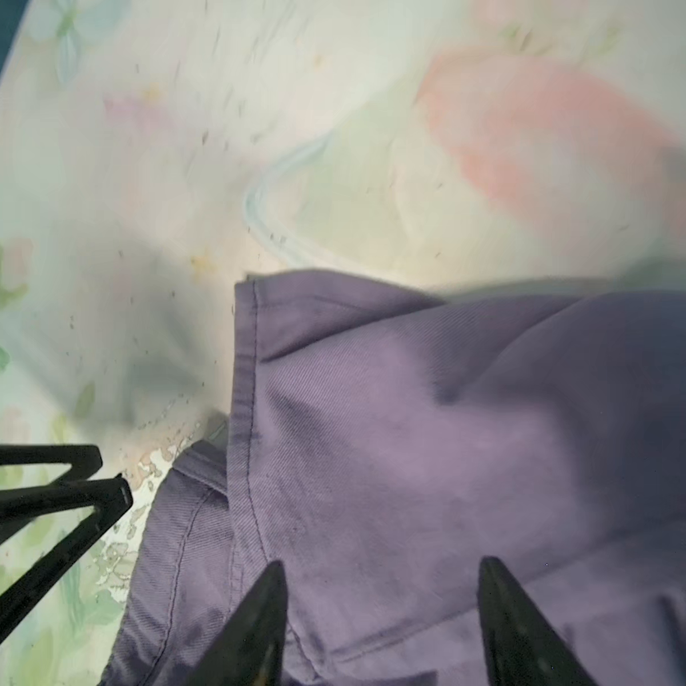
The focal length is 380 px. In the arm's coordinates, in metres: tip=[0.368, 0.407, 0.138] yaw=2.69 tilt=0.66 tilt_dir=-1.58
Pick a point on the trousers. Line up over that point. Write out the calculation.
Trousers: at (533, 416)
Spot straight below the gripper: (435, 495)
Error right in the image ≈ 0.044 m
Error up in the image ≈ 0.035 m
Image right, in the arm's axes = (cos(yaw), sin(yaw)) = (cos(2.69), sin(2.69)) = (-0.900, 0.436)
Image up, in the arm's axes = (-sin(yaw), cos(yaw)) = (-0.436, -0.900)
Move = error right · image right + error up · image up = 0.044 · (-0.900, 0.436) + 0.035 · (-0.436, -0.900) = (-0.055, -0.012) m
Goal = tip + move = (0.368, 0.407) + (-0.055, -0.012) = (0.313, 0.395) m
Length of the move = √((-0.055)² + (-0.012)²) = 0.056 m
Lined up before moving (within 0.02 m)? 0.056 ≥ 0.02, so no
